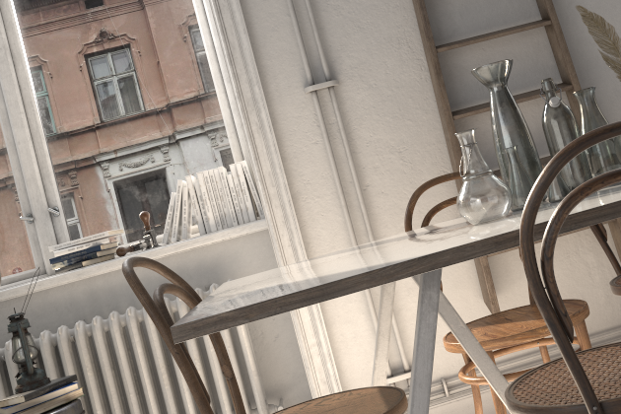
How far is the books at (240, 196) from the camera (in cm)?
357.1
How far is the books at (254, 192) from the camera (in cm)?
355.6
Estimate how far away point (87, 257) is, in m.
3.441
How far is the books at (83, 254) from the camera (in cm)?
345.3
